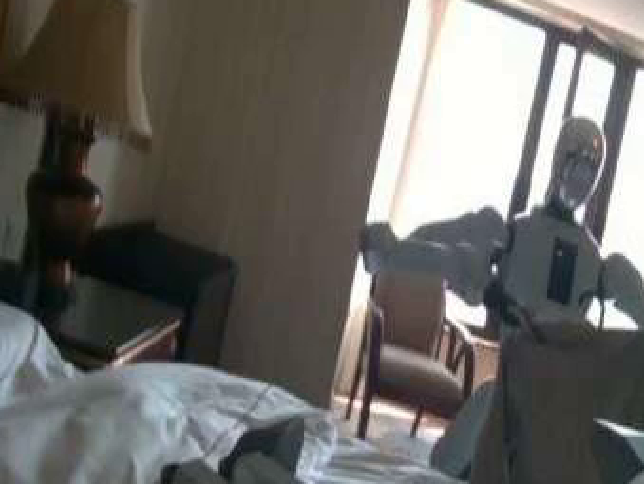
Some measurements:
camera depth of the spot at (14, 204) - 87.1 in.
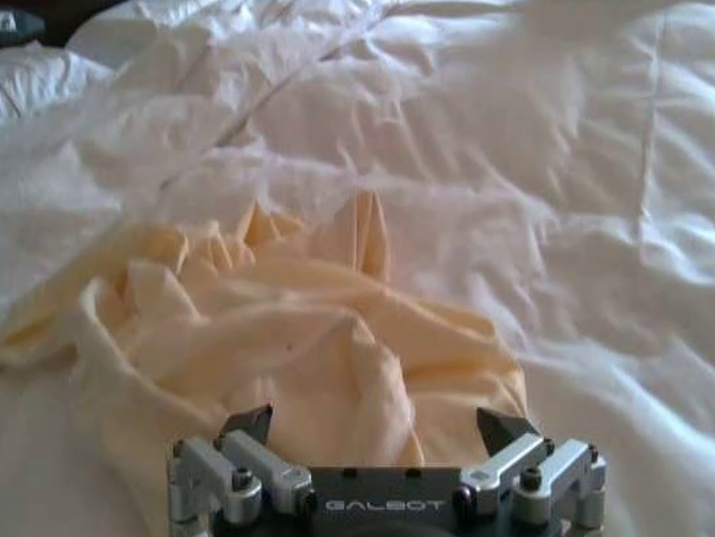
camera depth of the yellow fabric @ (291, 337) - 12.0 in.
